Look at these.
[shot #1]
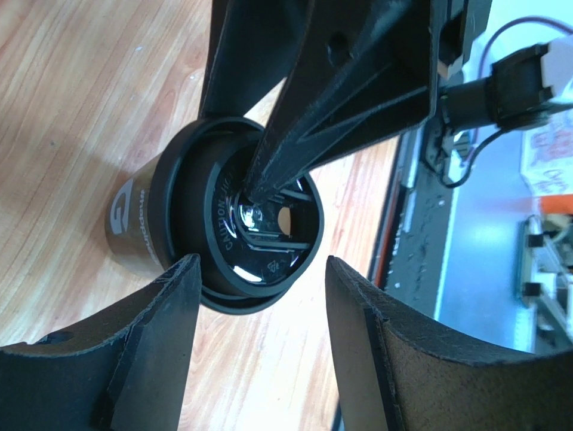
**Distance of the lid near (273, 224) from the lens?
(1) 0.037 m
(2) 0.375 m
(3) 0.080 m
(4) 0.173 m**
(4)

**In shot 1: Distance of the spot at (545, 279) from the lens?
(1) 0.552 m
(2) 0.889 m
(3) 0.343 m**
(2)

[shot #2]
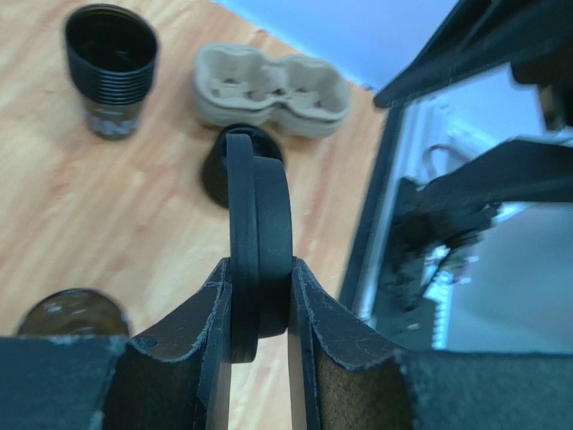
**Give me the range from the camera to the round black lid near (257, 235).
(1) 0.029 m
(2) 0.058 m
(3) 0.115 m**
(3)

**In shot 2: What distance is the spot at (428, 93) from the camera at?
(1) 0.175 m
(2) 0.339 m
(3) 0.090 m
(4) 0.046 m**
(1)

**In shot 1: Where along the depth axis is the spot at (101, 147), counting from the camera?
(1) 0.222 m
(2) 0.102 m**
(1)

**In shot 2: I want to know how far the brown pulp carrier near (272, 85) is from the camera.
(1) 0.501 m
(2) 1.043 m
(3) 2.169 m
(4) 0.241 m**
(1)

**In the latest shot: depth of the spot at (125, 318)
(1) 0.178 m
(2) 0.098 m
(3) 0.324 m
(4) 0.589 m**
(3)

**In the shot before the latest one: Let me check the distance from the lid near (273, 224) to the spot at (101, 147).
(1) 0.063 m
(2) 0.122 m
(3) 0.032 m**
(2)

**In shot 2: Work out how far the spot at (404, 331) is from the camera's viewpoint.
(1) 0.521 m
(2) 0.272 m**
(1)

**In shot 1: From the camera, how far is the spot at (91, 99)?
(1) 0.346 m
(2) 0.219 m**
(2)

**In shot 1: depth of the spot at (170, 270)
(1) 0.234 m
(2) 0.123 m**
(2)

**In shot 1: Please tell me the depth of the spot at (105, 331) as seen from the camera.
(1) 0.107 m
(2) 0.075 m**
(2)

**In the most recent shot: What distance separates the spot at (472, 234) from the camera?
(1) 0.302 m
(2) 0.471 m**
(2)

